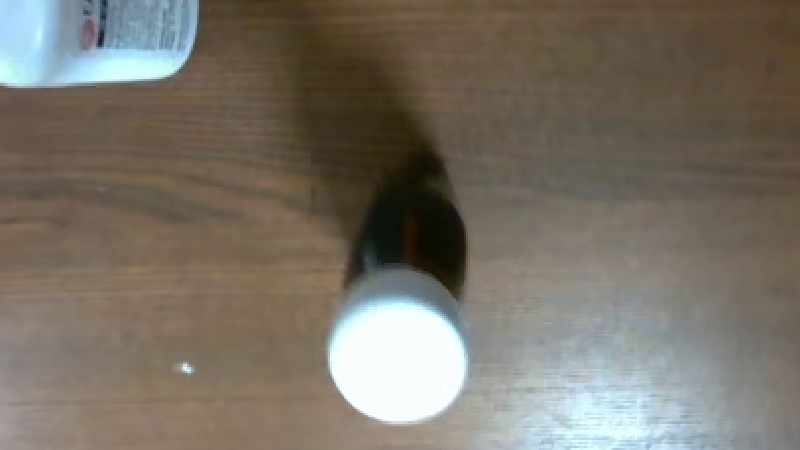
A robot computes the horizontal offset from the white squeeze bottle @ (x=55, y=5) to the white cap @ (x=397, y=347) in image pixels, with x increasing rightward. Is that offset negative or positive?
=> positive
If the arm slides the white squeeze bottle @ (x=55, y=5) to the right in the image, does that move it toward or away from the white cap @ (x=397, y=347)?
=> toward
Using the usual image convention with the origin at the top-left corner, which has a smaller row index: the white cap @ (x=397, y=347) or the white squeeze bottle @ (x=55, y=5)?
=> the white squeeze bottle
